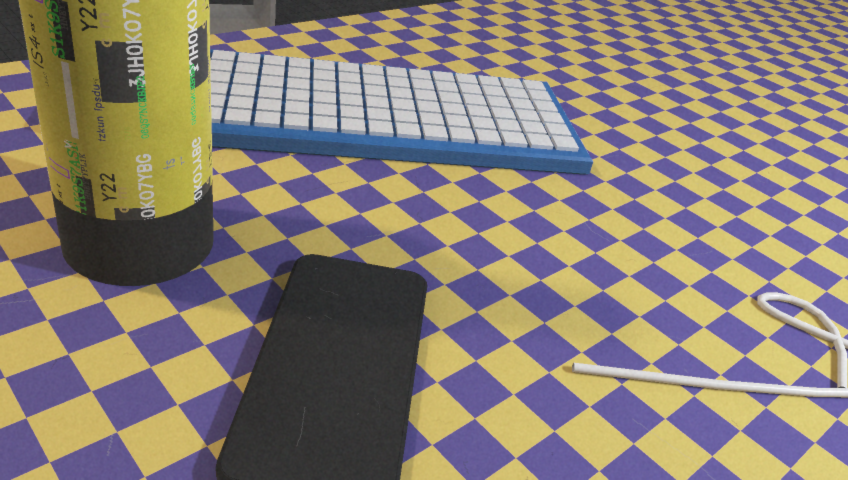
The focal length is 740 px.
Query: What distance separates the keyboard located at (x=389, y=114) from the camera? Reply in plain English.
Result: Roughly 52.1 centimetres from the viewpoint.
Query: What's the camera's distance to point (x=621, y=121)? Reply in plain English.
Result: Depth: 61.2 centimetres.
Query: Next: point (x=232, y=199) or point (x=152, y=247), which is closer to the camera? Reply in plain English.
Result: Point (x=152, y=247), I think.
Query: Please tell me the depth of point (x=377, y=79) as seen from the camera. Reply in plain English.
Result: That's 56.5 centimetres.
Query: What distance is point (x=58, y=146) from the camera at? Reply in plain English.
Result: I'd estimate 32.5 centimetres.
